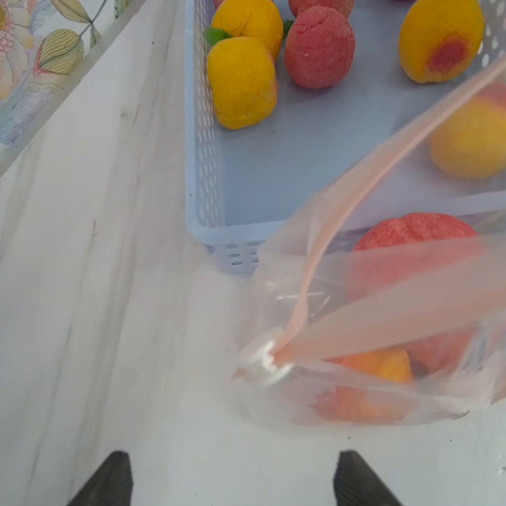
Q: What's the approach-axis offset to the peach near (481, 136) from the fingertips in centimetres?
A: roughly 18.5 cm
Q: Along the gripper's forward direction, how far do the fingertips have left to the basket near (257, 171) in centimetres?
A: roughly 24.4 cm
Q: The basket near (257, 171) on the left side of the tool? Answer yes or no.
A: no
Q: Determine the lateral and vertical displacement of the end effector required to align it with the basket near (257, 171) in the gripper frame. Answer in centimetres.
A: 2.0 cm to the right, 2.8 cm up
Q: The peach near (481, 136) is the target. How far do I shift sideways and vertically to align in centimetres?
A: 16.6 cm to the right, 6.1 cm up
